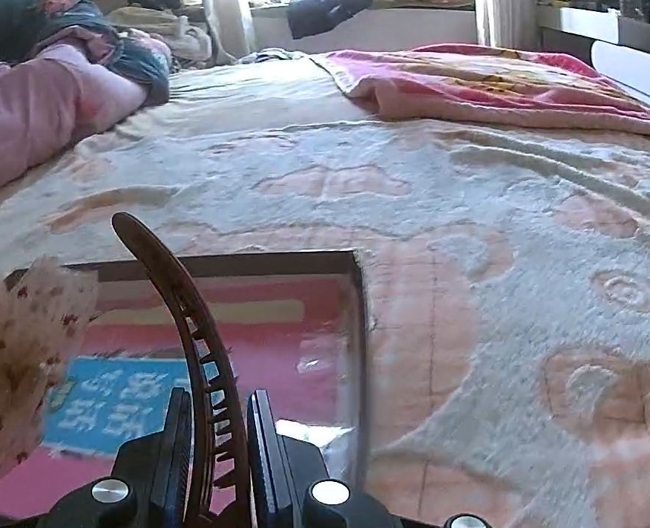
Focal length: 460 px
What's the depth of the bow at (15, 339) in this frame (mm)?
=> Approximately 133 millimetres.
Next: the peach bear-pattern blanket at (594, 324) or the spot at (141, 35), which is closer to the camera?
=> The closer one is the peach bear-pattern blanket at (594, 324).
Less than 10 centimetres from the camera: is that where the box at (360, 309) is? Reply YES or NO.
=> NO
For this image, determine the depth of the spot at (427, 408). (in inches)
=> About 9.6 inches.
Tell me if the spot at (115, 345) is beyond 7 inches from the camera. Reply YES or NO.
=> YES
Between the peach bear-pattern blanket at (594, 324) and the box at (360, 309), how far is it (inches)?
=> It comes to 7.1 inches.
